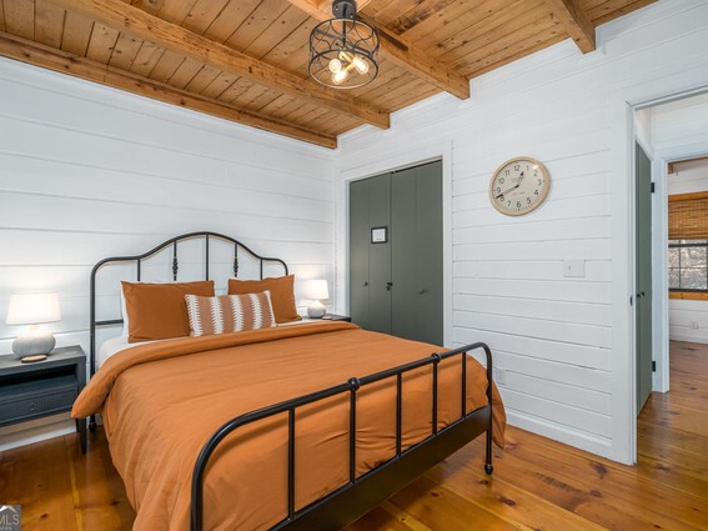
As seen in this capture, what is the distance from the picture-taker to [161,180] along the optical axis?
3.02m

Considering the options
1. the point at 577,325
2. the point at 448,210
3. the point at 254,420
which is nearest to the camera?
the point at 254,420

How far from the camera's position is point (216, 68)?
2.61 m

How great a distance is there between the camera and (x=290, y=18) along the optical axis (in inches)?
86.7

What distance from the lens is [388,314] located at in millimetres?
3756

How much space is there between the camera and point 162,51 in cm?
252

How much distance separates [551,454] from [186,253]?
3.08 metres

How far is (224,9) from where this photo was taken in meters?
2.10

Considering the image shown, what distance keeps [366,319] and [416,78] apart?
2.34m

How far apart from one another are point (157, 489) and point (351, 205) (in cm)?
345

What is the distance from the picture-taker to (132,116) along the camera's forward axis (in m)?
2.88

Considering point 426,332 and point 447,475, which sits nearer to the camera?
point 447,475

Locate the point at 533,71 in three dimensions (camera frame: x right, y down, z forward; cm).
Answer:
(128, -138, 268)

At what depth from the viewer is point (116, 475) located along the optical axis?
206 cm

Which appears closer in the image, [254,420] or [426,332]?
[254,420]

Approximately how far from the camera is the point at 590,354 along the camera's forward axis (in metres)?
2.43

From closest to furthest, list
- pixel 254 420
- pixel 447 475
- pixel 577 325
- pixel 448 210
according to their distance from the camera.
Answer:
1. pixel 254 420
2. pixel 447 475
3. pixel 577 325
4. pixel 448 210

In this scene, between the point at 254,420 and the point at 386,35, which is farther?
the point at 386,35

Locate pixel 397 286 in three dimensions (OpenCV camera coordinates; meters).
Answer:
(0.43, 0.21, 3.67)

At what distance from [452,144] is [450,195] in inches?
16.9

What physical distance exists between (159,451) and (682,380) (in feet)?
15.3

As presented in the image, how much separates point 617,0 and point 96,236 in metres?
3.68

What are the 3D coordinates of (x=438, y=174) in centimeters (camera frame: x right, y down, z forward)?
(75, -81, 332)
